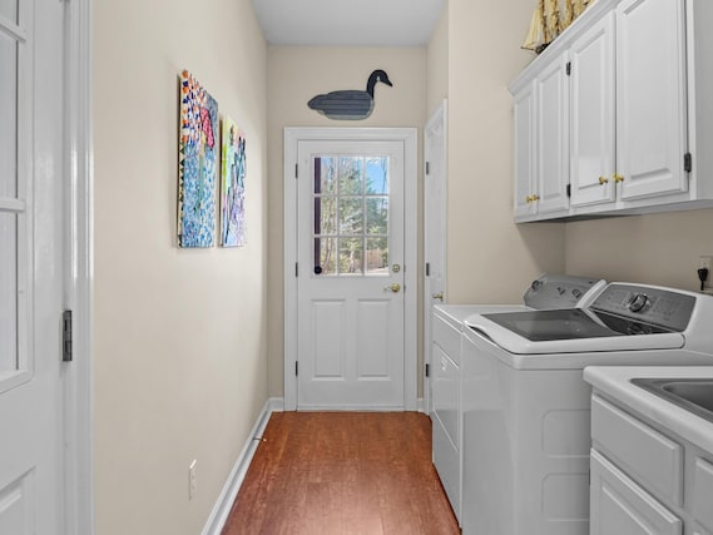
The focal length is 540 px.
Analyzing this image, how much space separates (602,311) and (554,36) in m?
1.37

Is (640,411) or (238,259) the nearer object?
(640,411)

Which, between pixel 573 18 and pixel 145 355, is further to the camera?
pixel 573 18

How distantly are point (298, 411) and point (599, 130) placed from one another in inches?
112

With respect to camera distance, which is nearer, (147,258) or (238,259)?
(147,258)

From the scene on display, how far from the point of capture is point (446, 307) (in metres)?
2.85

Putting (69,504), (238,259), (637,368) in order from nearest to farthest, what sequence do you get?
1. (69,504)
2. (637,368)
3. (238,259)

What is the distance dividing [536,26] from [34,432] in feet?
8.97

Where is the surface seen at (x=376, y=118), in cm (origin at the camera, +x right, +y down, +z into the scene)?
(15, -110, 400)

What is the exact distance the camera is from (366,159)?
403 cm

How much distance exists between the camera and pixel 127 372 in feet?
4.64

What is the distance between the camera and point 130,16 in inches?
56.0

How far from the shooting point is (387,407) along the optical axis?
4.04 metres

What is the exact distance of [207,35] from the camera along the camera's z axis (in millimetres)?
2231

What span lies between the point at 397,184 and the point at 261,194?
3.34 ft

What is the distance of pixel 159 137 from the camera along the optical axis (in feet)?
5.45

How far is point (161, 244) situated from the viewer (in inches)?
65.6

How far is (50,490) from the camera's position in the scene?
108cm

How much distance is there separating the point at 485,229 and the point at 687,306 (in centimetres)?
136

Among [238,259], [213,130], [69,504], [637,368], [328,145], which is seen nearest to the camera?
[69,504]

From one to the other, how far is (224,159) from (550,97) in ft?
4.99

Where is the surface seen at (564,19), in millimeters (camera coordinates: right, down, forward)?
(982, -1172, 2574)

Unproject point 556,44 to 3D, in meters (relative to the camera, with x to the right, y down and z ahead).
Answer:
(0.88, -0.98, 2.40)
